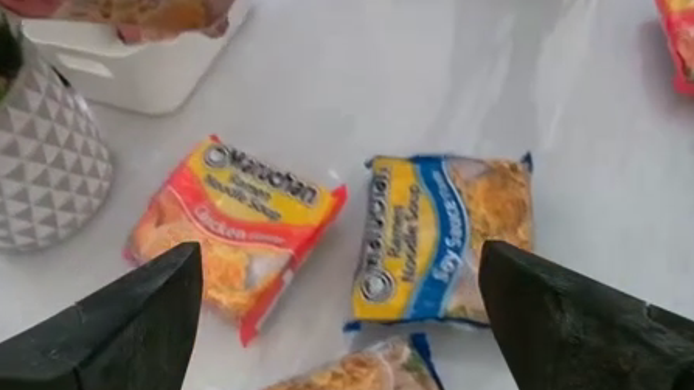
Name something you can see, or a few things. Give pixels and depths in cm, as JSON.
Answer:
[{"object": "orange Chicken packet", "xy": [238, 226], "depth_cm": 33.8}]

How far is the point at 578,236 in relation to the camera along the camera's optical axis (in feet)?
1.12

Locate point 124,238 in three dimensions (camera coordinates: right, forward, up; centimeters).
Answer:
(-17.3, 37.6, -3.4)

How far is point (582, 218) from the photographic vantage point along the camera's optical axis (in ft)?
1.15

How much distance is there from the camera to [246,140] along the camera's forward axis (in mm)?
419

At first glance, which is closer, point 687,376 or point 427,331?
point 687,376

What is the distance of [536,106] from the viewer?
40.7 cm

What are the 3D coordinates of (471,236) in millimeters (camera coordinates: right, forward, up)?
(74, 315, -25)

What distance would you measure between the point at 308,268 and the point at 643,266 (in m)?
0.21

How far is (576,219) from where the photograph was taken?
1.146 ft

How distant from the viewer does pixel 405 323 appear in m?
0.32

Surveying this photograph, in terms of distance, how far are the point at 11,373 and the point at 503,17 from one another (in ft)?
1.60

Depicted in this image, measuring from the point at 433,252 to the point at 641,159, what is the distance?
0.571 feet

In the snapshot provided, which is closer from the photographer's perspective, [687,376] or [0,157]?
[687,376]

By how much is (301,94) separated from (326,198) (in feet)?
0.46

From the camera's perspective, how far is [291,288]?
34.1cm

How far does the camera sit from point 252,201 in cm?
34.9

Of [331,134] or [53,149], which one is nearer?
[53,149]
